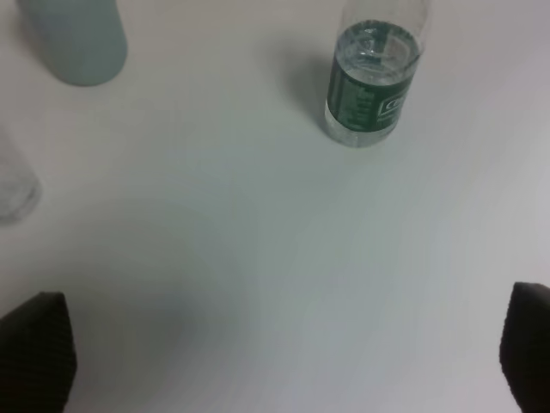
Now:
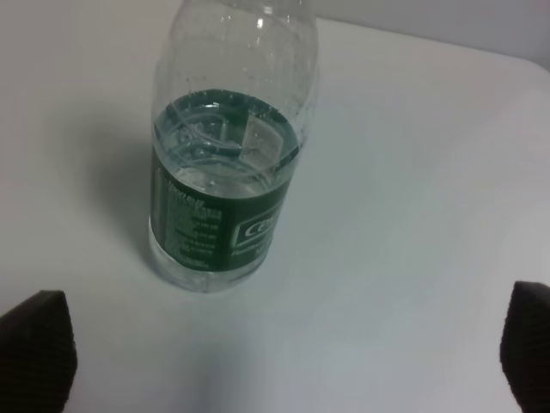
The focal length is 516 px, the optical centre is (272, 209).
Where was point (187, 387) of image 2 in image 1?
[351, 195]
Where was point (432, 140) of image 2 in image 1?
[529, 39]
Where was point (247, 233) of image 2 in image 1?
[387, 107]
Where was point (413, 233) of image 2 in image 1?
[503, 109]
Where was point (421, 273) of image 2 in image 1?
[505, 136]
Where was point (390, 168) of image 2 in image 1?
[491, 62]
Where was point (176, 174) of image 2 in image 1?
[348, 72]
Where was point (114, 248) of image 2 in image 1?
[303, 121]
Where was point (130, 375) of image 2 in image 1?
[319, 188]
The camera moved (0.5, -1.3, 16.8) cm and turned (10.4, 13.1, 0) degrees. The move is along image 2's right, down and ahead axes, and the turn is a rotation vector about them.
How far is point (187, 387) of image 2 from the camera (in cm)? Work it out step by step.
Same point in image 1: (351, 195)
Lens distortion: small
Corrected for the turn = (351, 195) rotated by (-10.4, -13.1, 0) degrees = (232, 289)
Shift in y = 289 − 387 = -98 px
Pixels from centre = 289 − 209 = 80 px
Depth = (focal length × move down − pixels from centre × move ahead) / shift = (516 × (-1.3) − 80 × 16.8) / (-98) = (-670.8 − 1344) / (-98) = -2014.8 / (-98) = 20.6 cm
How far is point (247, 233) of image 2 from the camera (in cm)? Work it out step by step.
Same point in image 1: (387, 107)
Lens distortion: small
Corrected for the turn = (387, 107) rotated by (-10.4, -13.1, 0) degrees = (266, 204)
Shift in y = 204 − 233 = -29 px
Pixels from centre = 204 − 209 = -5 px
Depth = (focal length × move down − pixels from centre × move ahead) / shift = (516 × (-1.3) − (-5) × 16.8) / (-29) = (-670.8 − (-84)) / (-29) = -586.8 / (-29) = 20.2 cm
